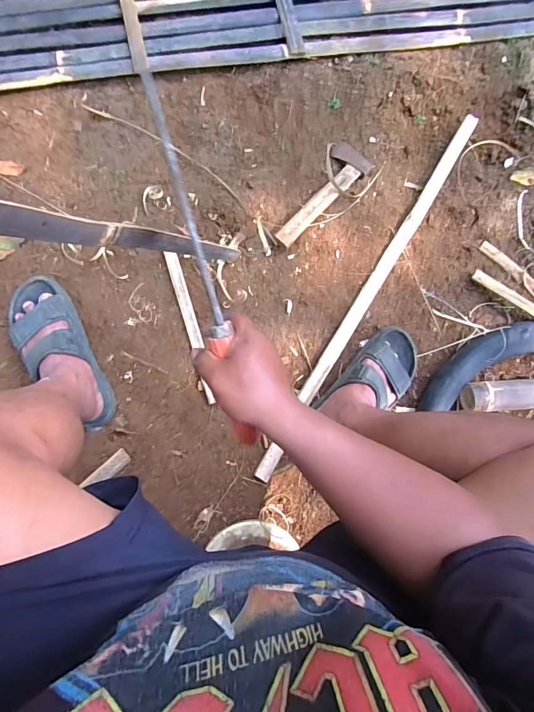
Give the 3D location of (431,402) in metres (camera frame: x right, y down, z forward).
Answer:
(0.317, 0.089, 0.763)

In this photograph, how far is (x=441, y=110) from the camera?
89.2 centimetres

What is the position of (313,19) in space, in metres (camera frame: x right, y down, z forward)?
(0.101, -0.729, 0.857)

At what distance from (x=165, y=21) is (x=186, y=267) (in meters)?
0.523

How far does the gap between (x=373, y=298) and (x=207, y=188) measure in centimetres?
41.1

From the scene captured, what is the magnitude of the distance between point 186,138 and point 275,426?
28.58 inches

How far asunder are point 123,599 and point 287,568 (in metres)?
0.138

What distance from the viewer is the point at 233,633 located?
0.770ft

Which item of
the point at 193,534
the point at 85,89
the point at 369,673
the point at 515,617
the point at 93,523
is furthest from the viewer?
the point at 85,89

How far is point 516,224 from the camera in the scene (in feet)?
2.870

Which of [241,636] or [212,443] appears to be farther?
[212,443]

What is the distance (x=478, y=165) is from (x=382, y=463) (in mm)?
827

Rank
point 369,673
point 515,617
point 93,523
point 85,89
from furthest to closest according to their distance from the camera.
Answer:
1. point 85,89
2. point 93,523
3. point 515,617
4. point 369,673

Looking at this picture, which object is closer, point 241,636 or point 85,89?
point 241,636

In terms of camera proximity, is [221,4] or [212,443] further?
[221,4]

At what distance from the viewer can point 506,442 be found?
0.430m

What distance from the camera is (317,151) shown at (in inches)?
33.49

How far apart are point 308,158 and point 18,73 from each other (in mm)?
605

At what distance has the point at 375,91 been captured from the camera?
2.892 feet

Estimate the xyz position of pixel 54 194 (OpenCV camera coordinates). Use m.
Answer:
(-0.427, -0.324, 0.794)

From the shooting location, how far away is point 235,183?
32.46 inches

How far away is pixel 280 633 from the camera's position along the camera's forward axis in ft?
0.761

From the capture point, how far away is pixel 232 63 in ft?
2.796
